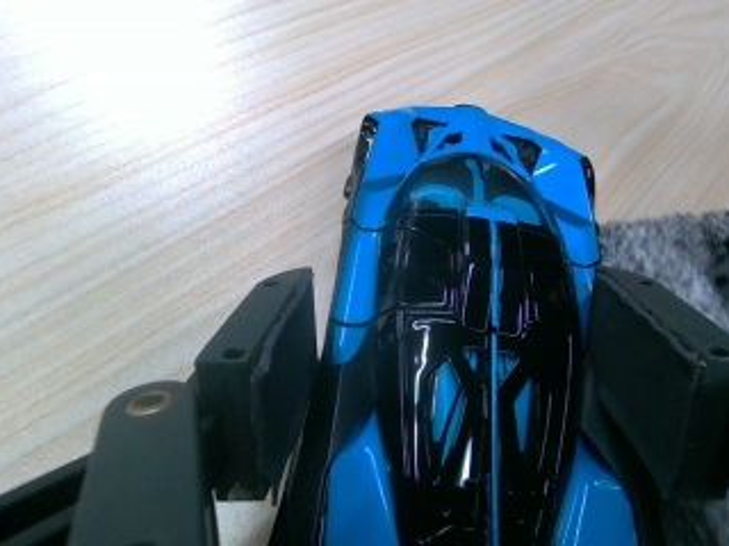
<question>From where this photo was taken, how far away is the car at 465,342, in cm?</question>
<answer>8.2 cm</answer>
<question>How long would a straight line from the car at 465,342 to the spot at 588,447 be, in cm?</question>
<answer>2.6 cm</answer>
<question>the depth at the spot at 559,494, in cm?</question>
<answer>7.4 cm</answer>
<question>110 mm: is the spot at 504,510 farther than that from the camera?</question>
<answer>no</answer>
